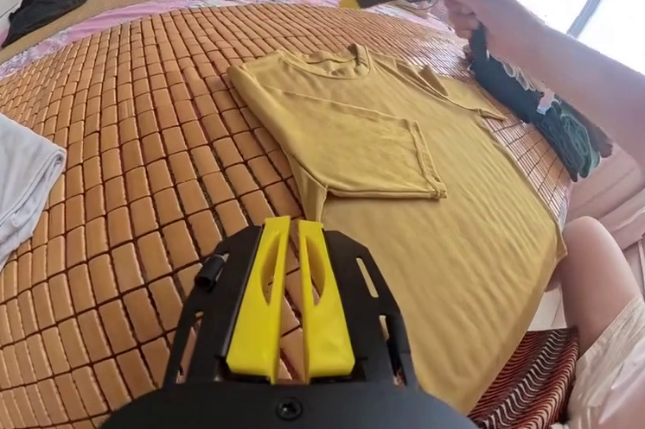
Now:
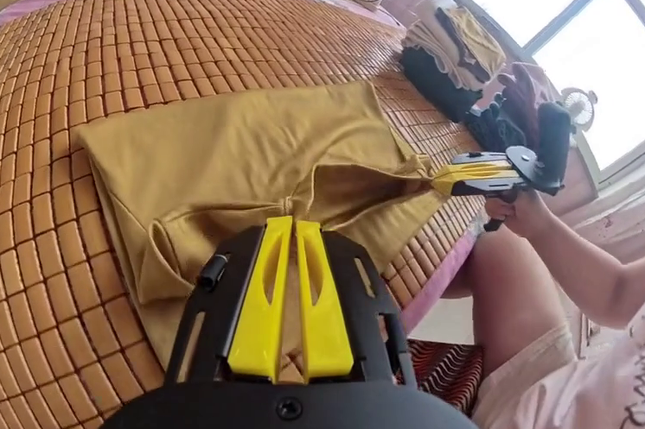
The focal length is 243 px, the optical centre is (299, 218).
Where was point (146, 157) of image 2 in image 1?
[328, 165]
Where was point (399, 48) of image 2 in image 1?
[462, 54]
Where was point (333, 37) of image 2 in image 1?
[413, 50]
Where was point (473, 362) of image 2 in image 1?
[571, 345]
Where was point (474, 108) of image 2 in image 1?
[539, 107]
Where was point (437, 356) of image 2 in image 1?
[539, 342]
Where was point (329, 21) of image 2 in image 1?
[401, 33]
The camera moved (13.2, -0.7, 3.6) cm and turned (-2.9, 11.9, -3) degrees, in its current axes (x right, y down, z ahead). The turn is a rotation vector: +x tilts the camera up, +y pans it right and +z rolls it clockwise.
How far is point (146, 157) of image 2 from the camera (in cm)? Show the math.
Match in image 1: (328, 165)
Lens distortion: too large to triangulate
Estimated depth ≈ 20.9 cm
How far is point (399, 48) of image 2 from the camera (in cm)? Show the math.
Match in image 1: (462, 54)
Lens distortion: too large to triangulate
Estimated depth ≈ 72.3 cm
